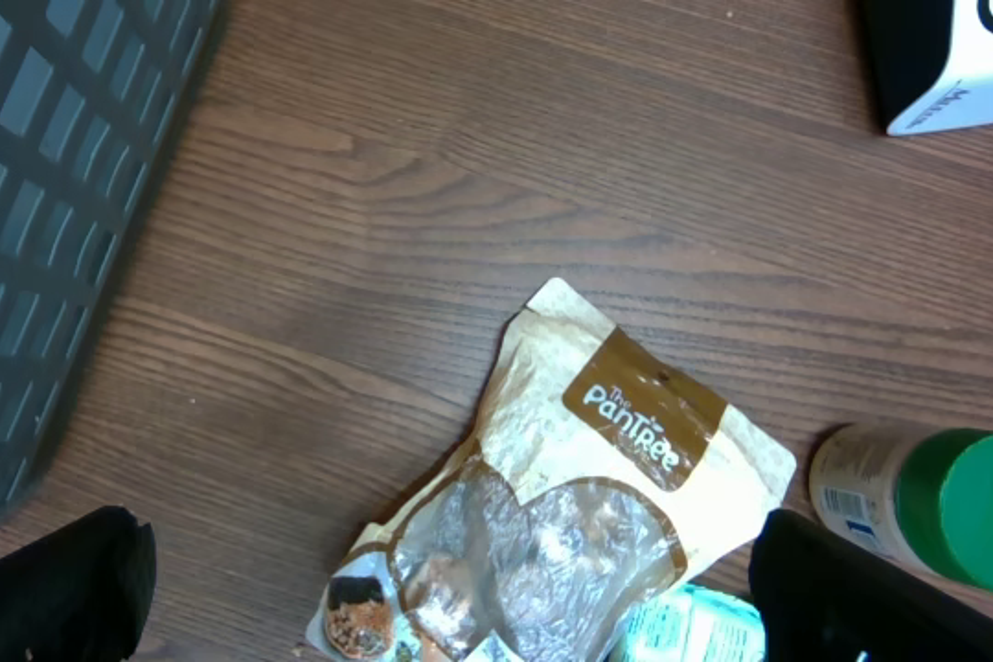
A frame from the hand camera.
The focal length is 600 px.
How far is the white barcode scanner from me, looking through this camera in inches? 11.6
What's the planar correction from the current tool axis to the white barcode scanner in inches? right: 10.0, up: 2.8
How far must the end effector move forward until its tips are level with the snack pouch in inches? 6.0
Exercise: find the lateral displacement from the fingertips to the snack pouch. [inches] right: 3.4
